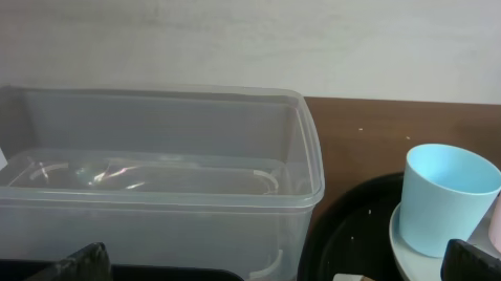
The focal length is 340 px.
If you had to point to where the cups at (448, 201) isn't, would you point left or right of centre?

Left.

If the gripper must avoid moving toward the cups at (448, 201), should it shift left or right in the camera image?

Left.

